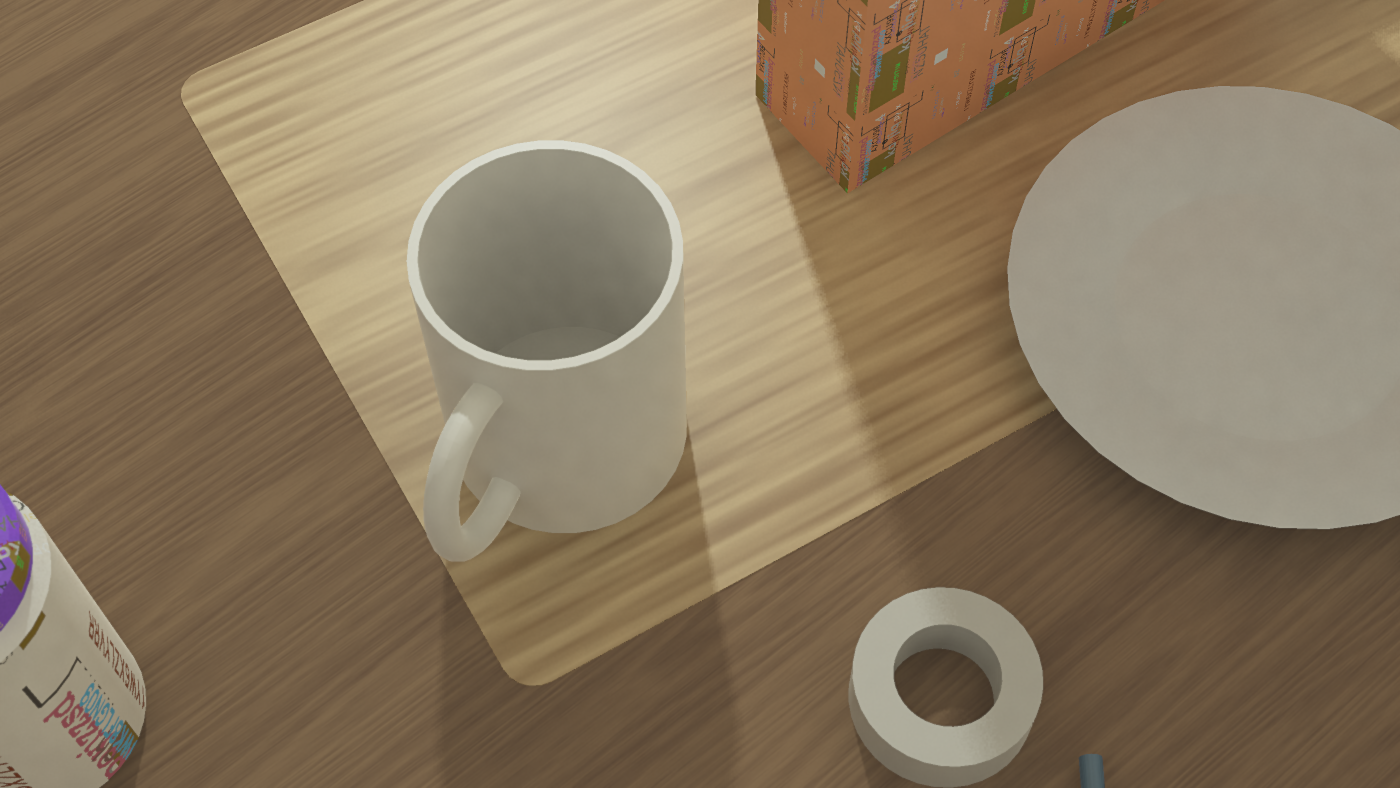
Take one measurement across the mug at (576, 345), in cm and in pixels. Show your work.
Real size ≈ 7.3 cm
Edge pixels: (428, 355), (684, 339)
Apparent size = √((684 - 428)² + (355 - 339)²) = 256 px
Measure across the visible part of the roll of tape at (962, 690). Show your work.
Real size ≈ 5.5 cm
Edge pixels: (852, 669), (1038, 706)
Apparent size = √((1038 - 852)² + (706 - 669)²) = 190 px
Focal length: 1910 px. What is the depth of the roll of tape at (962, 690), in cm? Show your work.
Depth = focal length · real size / apparent size = 1910 · 5.5 / 190 = 55.3 cm
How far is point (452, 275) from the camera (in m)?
0.576
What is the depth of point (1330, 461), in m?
0.605
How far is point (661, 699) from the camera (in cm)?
57.8
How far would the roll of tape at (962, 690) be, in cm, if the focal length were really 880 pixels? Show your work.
Depth = focal length · real size / apparent size = 880 · 5.5 / 190 = 25.5 cm
